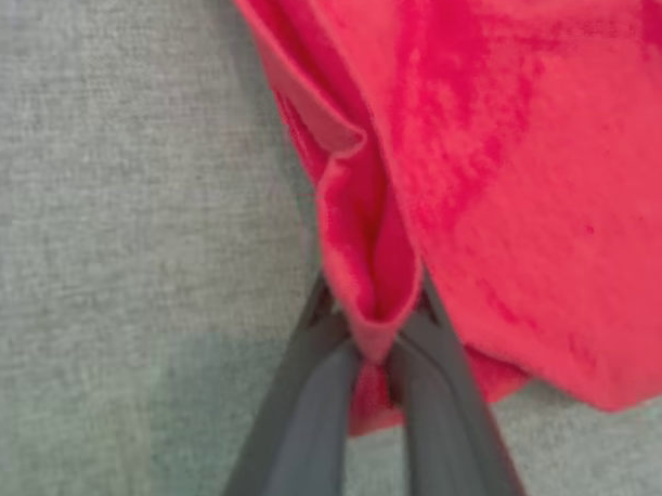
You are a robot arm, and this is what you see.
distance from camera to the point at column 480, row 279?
118 mm
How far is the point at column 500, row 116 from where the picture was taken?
127 mm
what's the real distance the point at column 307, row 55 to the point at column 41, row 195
60 mm
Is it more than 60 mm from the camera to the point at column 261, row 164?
yes
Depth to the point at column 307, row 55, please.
114 mm
